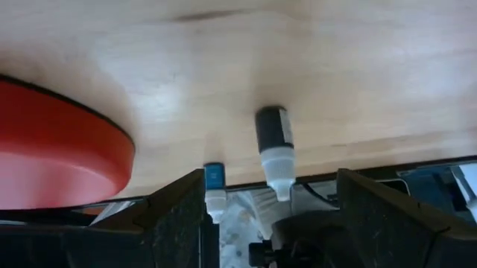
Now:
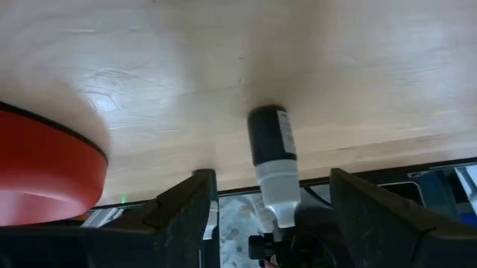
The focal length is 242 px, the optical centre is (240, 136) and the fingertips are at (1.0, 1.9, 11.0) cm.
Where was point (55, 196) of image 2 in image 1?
[97, 175]
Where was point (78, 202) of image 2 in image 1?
[112, 182]
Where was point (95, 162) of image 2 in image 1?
[127, 150]
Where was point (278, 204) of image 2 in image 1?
[277, 180]
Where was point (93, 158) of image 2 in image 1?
[126, 147]
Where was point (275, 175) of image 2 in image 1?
[276, 159]
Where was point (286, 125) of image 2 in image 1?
[286, 121]
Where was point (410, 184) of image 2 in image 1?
[399, 181]
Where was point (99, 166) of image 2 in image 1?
[130, 154]
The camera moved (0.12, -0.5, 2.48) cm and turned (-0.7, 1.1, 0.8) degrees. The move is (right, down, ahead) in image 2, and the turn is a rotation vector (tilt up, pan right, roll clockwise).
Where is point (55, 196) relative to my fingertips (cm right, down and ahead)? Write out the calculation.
Same point in image 1: (97, 175)
Lens distortion: small
With the camera's turn undone = (97, 175) rotated by (0.7, -1.1, -0.8) degrees = (91, 174)
Disparity in x = 91 - 55 = 36 px
Pixels from centre = 91 - 240 = -149 px
Depth = (focal length * move right - pixels from centre * move ahead) / disparity = (242 * 0.12 - (-149) * 2.48) / 36 = (29.04 - (-369.52)) / 36 = 398.56 / 36 = 11.1 cm
Right of the camera = (x - centre x) * depth / focal length = (55 - 240) * 11.1 / 242 = -8.5 cm
Down from the camera = (y - centre y) * depth / focal length = (196 - 136) * 11.1 / 242 = 2.8 cm
Offset = (right, down, depth) - fingertips = (-8.5, 2.8, 11.1) - (1.0, 1.9, 11.0) = (-9.5, 0.9, 0.1) cm
Is that point where the fingertips would close? no
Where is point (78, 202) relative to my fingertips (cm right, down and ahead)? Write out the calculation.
Same point in image 1: (112, 182)
Lens distortion: small
With the camera's turn undone = (112, 182) rotated by (0.7, -1.1, -0.8) degrees = (107, 181)
Disparity in x = 107 - 78 = 29 px
Pixels from centre = 107 - 240 = -133 px
Depth = (focal length * move right - pixels from centre * move ahead) / disparity = (242 * 0.12 - (-133) * 2.48) / 29 = (29.04 - (-329.84)) / 29 = 358.88 / 29 = 12.4 cm
Right of the camera = (x - centre x) * depth / focal length = (78 - 240) * 12.4 / 242 = -8.3 cm
Down from the camera = (y - centre y) * depth / focal length = (202 - 136) * 12.4 / 242 = 3.4 cm
Offset = (right, down, depth) - fingertips = (-8.3, 3.4, 12.4) - (1.0, 1.9, 11.0) = (-9.3, 1.5, 1.4) cm
Is that point where the fingertips would close? no
